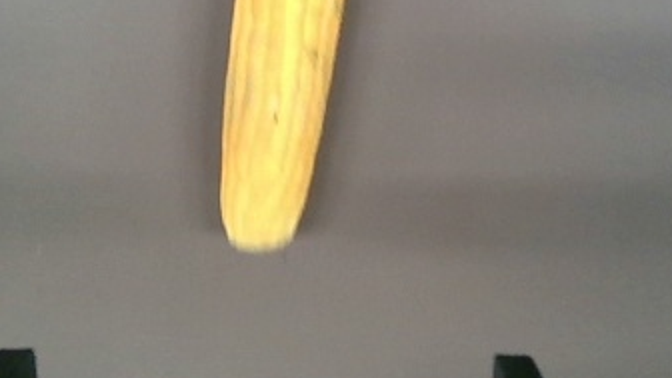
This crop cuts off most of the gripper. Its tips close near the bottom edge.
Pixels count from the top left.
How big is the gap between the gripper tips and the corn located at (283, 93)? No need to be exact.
8 in.
